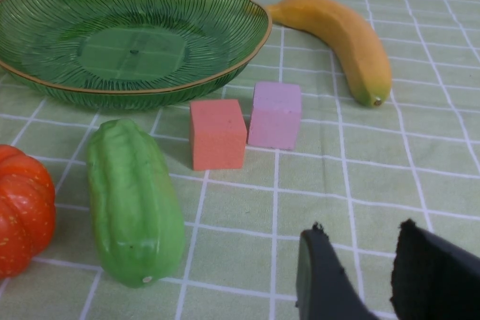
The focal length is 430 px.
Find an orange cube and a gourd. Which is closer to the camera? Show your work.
Orange cube: at (219, 131), depth: about 28.2 cm
Gourd: at (135, 207), depth: about 22.3 cm
Comparison: 22.3 < 28.2
Closer: gourd
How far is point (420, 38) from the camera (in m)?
0.45
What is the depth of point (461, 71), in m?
0.40
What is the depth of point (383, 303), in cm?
23.1
